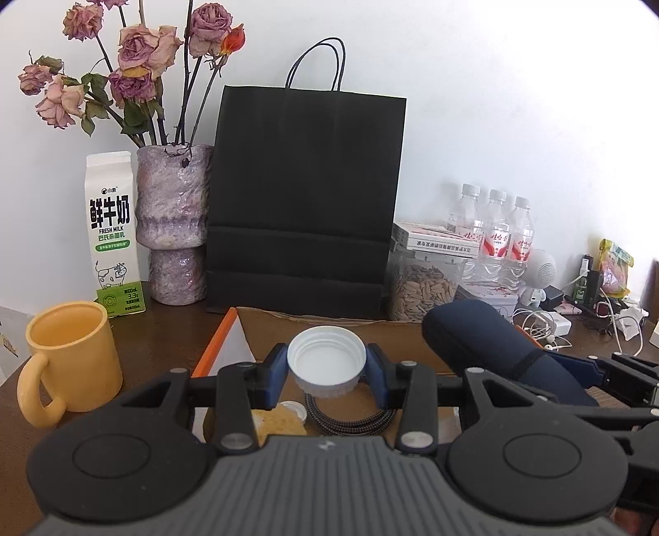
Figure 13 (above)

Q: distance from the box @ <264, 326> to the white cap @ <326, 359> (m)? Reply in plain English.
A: Roughly 0.182 m.
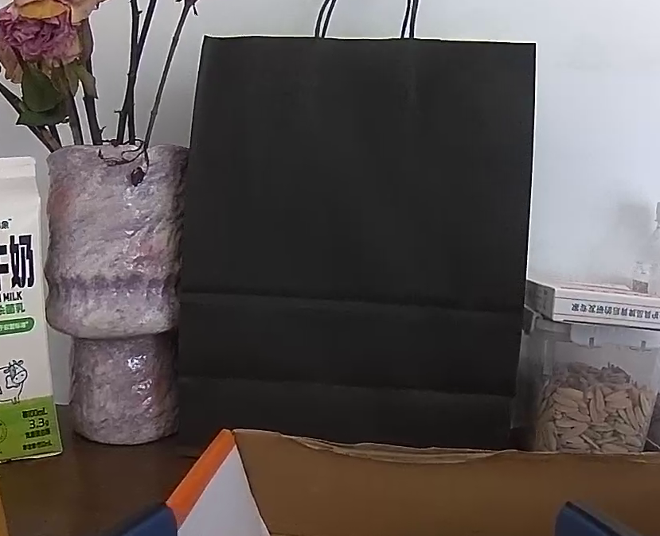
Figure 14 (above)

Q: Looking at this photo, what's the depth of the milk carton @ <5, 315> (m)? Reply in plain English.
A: 0.392 m, roughly.
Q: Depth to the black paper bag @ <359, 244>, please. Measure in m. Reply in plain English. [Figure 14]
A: About 0.424 m from the camera.
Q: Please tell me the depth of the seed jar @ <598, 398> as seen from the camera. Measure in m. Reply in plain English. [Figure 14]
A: Roughly 0.406 m.
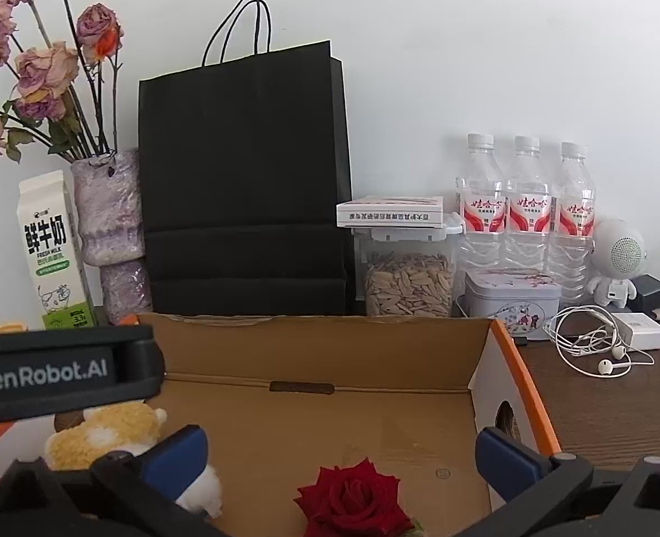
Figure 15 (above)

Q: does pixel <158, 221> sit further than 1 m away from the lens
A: No.
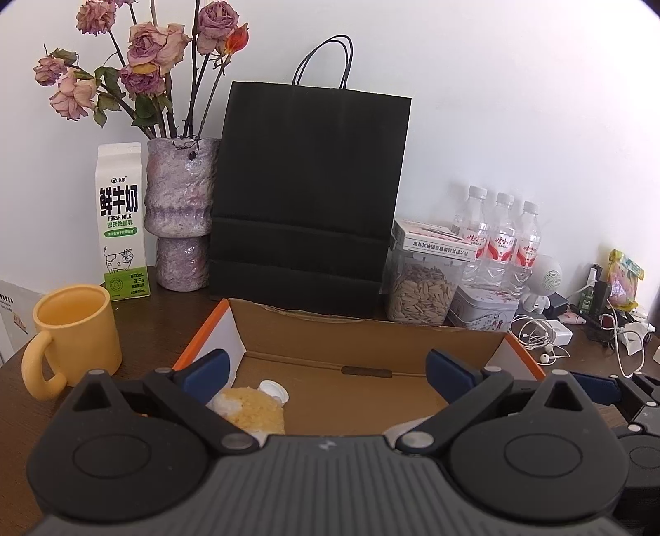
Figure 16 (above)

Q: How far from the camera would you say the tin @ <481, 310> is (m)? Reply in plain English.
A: That's 0.432 m.
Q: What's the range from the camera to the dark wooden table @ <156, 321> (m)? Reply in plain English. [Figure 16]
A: Looks like 0.365 m.
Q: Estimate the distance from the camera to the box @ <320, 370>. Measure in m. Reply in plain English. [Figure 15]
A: 0.344 m or so.
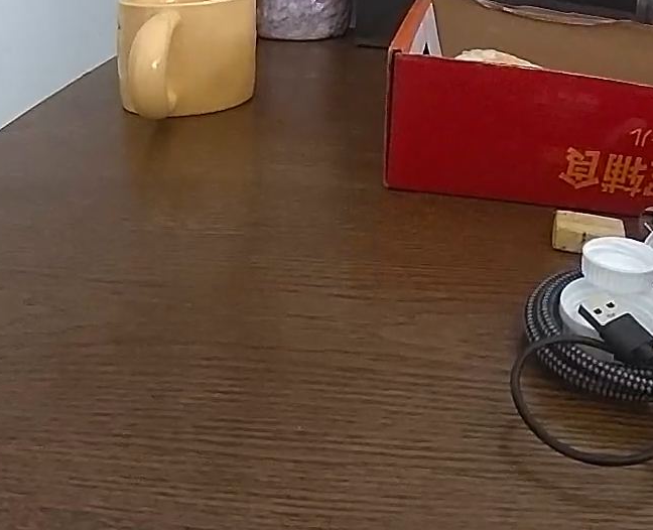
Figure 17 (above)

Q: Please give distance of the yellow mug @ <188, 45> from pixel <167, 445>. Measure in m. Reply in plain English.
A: 0.313 m
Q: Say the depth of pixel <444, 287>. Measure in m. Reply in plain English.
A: Close to 0.293 m.
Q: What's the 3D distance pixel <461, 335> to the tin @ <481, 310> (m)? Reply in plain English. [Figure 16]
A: It's about 0.146 m.
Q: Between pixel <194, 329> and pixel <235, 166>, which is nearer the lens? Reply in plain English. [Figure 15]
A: Pixel <194, 329>, it seems.
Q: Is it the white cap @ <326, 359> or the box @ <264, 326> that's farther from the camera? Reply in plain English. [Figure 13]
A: I'd go with the box.
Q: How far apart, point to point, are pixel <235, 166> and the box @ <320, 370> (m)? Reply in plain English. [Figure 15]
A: The distance is about 0.247 m.
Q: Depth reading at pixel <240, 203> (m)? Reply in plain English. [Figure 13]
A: I'd estimate 0.393 m.
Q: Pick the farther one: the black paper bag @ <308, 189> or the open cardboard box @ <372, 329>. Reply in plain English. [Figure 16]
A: The more distant is the black paper bag.
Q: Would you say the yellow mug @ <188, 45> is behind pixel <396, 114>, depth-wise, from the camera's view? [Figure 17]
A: Yes.
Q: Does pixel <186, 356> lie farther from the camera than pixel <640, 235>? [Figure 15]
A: No.
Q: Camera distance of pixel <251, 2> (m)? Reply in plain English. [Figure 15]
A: 0.470 m, roughly.
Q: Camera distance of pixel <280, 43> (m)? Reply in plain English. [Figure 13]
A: Roughly 0.406 m.
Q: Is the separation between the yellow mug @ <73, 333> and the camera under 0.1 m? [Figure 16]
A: No.
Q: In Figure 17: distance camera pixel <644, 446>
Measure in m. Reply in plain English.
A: Pixel <644, 446> sits about 0.209 m away.
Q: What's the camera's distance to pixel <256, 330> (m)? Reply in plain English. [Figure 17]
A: It's 0.266 m away.
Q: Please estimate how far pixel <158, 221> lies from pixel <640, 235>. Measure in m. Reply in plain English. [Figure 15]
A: approx 0.620 m
